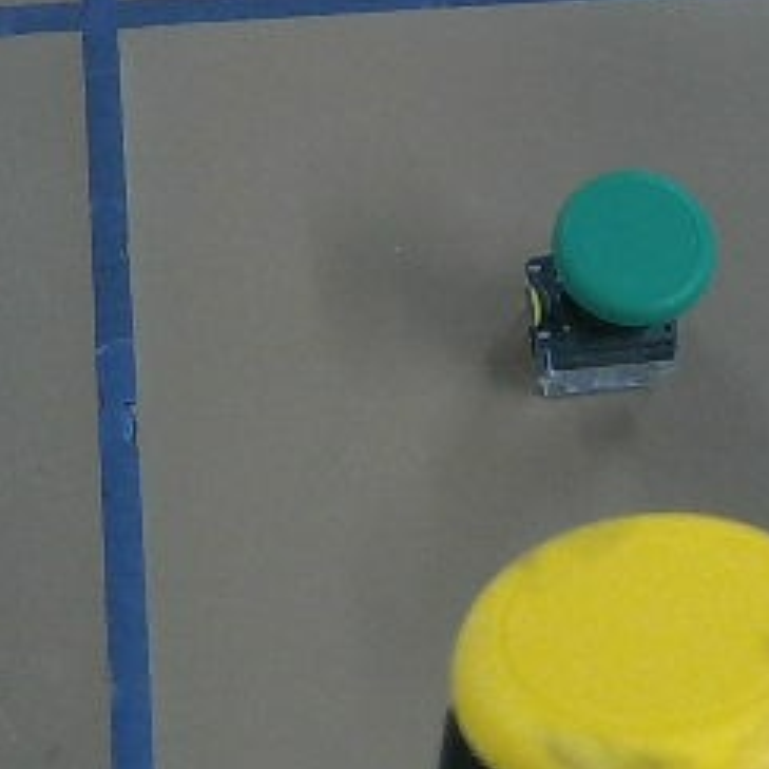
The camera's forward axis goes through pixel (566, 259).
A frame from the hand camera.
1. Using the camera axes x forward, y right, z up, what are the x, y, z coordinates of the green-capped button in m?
0.342, 0.016, 0.005
